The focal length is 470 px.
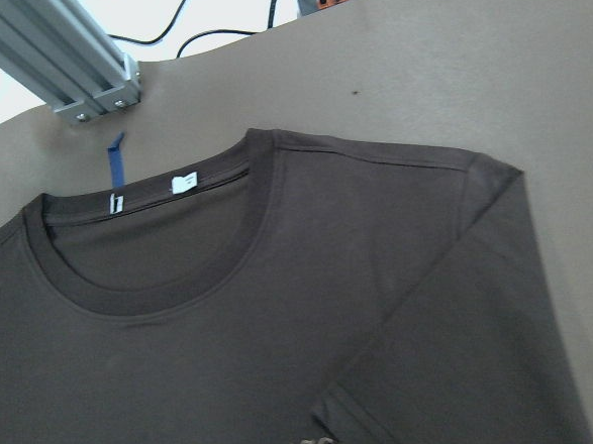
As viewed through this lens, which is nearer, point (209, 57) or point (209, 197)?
point (209, 197)

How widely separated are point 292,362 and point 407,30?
0.797ft

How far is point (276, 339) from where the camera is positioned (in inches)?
11.41

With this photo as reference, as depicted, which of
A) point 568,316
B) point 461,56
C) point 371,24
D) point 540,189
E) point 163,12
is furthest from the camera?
point 163,12

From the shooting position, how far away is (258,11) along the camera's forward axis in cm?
49.7

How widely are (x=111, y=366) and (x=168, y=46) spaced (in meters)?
0.35

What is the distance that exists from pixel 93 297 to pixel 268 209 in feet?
0.45

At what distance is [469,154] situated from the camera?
11.71 inches

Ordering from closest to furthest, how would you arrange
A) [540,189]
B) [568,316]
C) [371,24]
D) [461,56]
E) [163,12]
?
[568,316], [540,189], [461,56], [371,24], [163,12]

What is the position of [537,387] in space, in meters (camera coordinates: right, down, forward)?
(0.128, 0.088, 0.251)

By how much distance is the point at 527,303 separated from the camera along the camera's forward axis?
0.27 m

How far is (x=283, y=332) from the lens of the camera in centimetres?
29.0

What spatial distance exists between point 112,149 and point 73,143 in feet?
0.12

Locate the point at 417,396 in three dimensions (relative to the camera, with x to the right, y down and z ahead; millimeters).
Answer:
(68, 97, 262)

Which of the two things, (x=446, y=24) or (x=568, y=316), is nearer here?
(x=568, y=316)

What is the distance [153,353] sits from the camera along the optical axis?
0.998 feet

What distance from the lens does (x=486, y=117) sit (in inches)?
11.97

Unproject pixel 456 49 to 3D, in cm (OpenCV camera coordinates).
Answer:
(11.0, -11.9, 32.3)

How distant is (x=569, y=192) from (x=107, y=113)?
1.083 feet

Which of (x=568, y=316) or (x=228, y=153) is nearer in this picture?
(x=568, y=316)

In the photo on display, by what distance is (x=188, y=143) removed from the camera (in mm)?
346

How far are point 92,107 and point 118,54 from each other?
0.148 feet

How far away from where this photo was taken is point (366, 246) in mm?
294
